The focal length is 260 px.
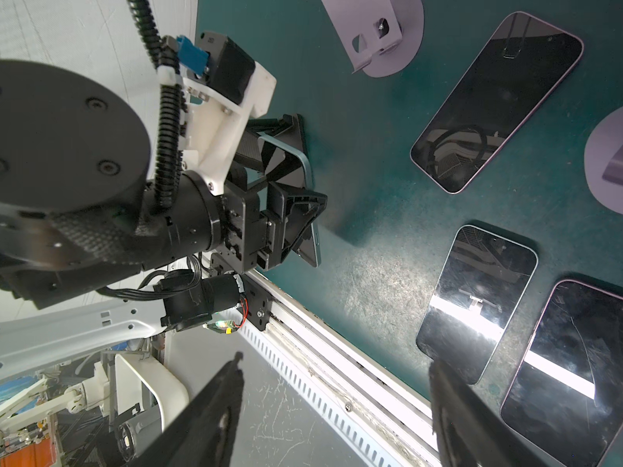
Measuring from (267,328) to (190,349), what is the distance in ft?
1.135

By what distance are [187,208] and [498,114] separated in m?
0.274

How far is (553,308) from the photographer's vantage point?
0.696 ft

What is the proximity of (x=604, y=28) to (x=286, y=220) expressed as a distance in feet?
0.935

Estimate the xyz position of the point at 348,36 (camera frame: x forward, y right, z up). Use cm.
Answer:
(26.3, 3.9, 19.1)

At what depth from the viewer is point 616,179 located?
0.148 metres

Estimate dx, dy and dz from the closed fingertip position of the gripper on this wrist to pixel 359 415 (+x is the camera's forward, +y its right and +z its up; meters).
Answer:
(0.269, 0.060, -0.188)

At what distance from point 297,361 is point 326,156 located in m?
0.312

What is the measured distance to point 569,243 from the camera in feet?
0.671

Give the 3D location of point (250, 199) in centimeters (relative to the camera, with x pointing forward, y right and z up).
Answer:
(18.6, -4.1, 2.2)

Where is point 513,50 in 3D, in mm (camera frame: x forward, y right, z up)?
(214, 180, 154)

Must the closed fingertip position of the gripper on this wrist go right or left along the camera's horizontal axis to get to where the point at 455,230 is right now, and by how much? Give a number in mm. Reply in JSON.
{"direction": "right", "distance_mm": 145}

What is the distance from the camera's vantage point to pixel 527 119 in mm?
212

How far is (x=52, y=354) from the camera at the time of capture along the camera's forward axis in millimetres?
330

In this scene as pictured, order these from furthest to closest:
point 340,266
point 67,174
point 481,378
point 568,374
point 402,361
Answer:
point 340,266 > point 402,361 > point 481,378 > point 568,374 > point 67,174

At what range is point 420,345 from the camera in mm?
295

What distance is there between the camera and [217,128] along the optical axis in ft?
0.626

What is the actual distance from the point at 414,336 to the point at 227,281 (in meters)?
0.338

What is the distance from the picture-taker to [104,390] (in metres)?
1.180

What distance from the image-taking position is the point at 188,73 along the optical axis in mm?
172

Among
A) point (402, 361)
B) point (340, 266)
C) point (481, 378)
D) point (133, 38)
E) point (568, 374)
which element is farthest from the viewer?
point (133, 38)

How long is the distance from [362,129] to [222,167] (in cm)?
20.6

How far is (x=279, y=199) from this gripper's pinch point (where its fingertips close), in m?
0.130

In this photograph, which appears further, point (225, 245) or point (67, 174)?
point (225, 245)

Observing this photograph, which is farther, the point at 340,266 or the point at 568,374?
the point at 340,266

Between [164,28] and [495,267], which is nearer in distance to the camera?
[495,267]

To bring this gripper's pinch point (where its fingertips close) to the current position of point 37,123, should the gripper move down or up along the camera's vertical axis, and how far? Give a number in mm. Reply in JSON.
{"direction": "up", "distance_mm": 83}
